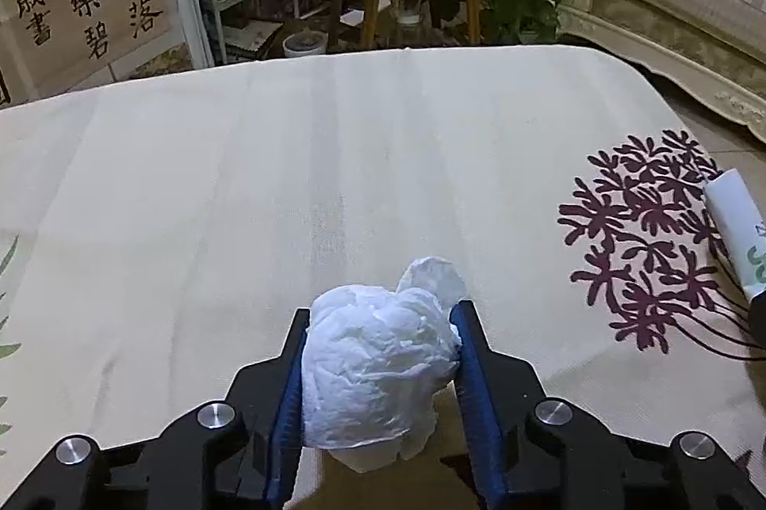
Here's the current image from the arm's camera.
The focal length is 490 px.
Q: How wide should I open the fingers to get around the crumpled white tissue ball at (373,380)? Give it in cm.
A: 3.1
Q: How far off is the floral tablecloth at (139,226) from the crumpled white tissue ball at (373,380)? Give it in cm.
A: 13.2
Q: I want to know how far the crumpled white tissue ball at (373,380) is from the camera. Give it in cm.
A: 8.8
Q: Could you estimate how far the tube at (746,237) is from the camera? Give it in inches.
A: 5.2
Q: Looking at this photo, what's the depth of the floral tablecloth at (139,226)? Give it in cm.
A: 17.7
